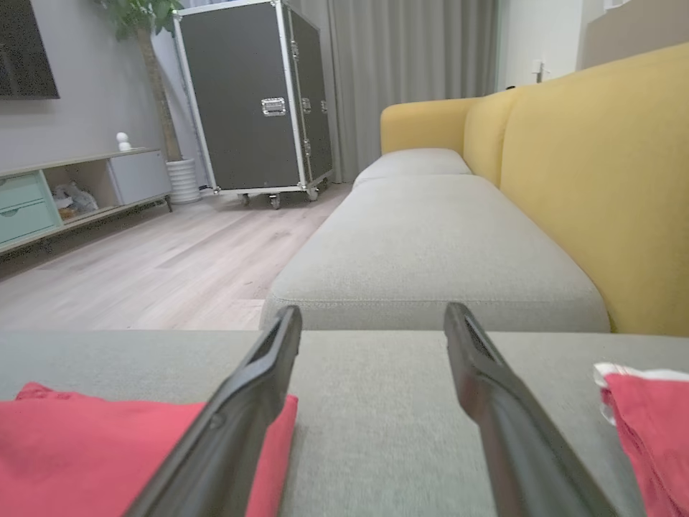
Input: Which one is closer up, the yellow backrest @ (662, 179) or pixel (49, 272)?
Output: the yellow backrest @ (662, 179)
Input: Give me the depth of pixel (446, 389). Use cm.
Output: 28.1 centimeters
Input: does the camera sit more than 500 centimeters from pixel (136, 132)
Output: no
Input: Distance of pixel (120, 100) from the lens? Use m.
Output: 2.925 meters
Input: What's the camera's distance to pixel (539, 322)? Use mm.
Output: 492 millimeters
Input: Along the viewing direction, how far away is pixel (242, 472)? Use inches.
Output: 2.6 inches
